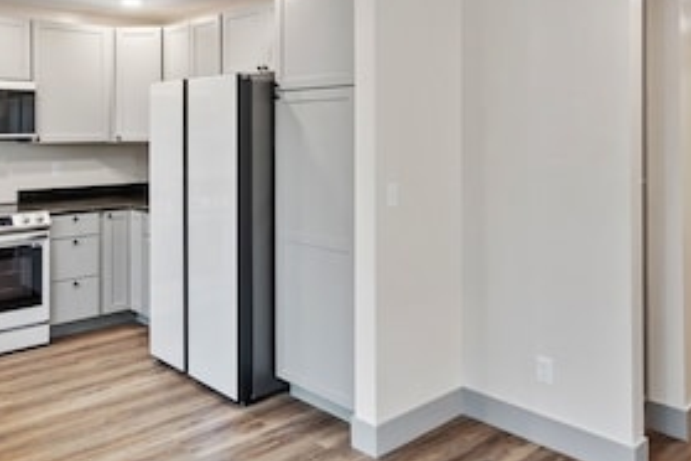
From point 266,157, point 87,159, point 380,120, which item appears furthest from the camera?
point 87,159

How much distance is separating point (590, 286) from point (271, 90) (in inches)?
71.7

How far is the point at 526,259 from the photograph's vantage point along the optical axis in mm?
3406

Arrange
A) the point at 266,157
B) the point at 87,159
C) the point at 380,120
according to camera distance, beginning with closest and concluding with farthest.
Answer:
the point at 380,120
the point at 266,157
the point at 87,159

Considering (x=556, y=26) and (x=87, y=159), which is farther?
(x=87, y=159)

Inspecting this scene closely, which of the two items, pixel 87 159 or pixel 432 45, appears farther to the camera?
pixel 87 159

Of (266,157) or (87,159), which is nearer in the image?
(266,157)

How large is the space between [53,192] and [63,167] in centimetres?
21

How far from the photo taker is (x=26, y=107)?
441cm

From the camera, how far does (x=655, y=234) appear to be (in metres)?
3.45

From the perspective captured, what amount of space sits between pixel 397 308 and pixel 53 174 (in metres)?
3.14

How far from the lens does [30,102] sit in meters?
4.44

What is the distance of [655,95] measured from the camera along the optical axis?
3.38 metres

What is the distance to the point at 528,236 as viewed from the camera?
3384 mm

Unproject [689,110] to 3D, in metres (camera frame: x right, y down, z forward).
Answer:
(1.62, -0.61, 3.42)

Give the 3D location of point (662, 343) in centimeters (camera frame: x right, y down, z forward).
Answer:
(146, 50, 351)

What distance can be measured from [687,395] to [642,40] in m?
1.68

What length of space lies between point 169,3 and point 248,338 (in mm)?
2703

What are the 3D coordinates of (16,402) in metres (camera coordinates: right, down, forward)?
(-1.79, 0.92, 3.53)

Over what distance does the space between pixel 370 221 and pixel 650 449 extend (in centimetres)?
165

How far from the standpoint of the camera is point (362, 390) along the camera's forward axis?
10.7ft

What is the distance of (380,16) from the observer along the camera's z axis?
9.80 ft

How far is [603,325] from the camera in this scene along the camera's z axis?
126 inches
